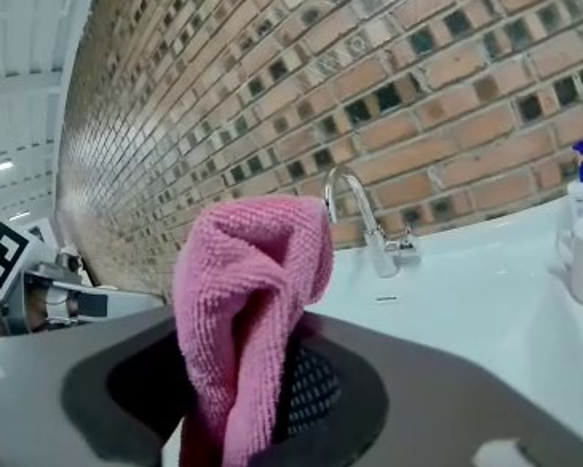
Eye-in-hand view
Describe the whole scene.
A dark gripper holds a bunched pink cloth in the foreground. Behind it are a white sink with a chrome faucet and a wall of brown bricks. A bottle with a blue top is partly visible at the right edge, and a white ceiling with lights shows at the upper left.

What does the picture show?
A gripper holds a pink cloth near a white sink with a chrome faucet, in front of a brick wall.

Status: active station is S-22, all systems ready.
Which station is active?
The active station is S-22.

Distance of the chrome faucet at (364,215) from the lens?
The chrome faucet at (364,215) sits about 0.484 metres away.

Less than 0.05 metres between the lens and the pink cloth at (251,282)?
No.

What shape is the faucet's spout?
A curved arch

Straight-line distance, the chrome faucet at (364,215) to the pink cloth at (251,282)?
Approximately 0.441 metres.

